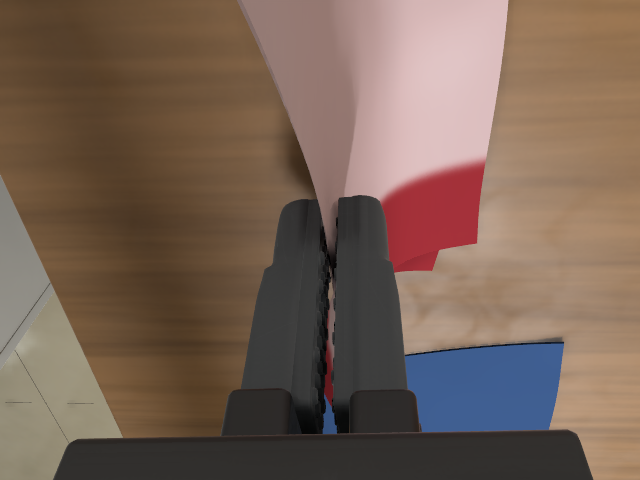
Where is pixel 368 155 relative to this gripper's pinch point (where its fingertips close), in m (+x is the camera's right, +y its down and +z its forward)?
(0.012, -0.024, 0.041)

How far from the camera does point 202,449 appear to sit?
6.9 cm

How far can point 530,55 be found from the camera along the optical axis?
7.21 inches

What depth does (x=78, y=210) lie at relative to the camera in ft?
0.765

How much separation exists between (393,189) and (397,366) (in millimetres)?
123

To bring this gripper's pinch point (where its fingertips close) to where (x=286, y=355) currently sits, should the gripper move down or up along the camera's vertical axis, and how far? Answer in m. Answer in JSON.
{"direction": "down", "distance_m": 0.025}

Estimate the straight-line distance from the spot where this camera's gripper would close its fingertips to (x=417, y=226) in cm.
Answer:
9.8

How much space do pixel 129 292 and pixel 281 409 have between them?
203 mm

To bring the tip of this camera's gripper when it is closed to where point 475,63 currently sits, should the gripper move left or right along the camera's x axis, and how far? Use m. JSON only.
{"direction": "right", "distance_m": 0.051}

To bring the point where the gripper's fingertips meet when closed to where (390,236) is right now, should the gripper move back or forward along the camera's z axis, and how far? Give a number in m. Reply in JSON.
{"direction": "forward", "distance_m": 0.084}

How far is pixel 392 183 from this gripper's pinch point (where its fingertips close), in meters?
0.075

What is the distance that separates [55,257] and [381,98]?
0.583 feet

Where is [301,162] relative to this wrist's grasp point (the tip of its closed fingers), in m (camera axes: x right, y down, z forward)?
(-0.011, -0.028, 0.083)

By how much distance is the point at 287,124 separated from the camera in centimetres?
20.3

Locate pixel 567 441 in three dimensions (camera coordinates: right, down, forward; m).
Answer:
(0.031, 0.025, 0.064)

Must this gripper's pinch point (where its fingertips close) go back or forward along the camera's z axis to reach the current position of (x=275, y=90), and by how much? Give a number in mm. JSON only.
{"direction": "forward", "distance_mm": 65}

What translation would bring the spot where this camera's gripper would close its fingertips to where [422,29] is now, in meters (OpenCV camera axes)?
(0.030, -0.064, 0.037)

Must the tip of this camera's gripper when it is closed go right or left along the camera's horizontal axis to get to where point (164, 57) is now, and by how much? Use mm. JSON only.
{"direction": "left", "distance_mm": 61}

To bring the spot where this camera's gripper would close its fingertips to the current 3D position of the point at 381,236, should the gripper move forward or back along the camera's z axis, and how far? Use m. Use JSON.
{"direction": "back", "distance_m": 0.018}

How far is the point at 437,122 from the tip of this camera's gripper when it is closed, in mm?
85
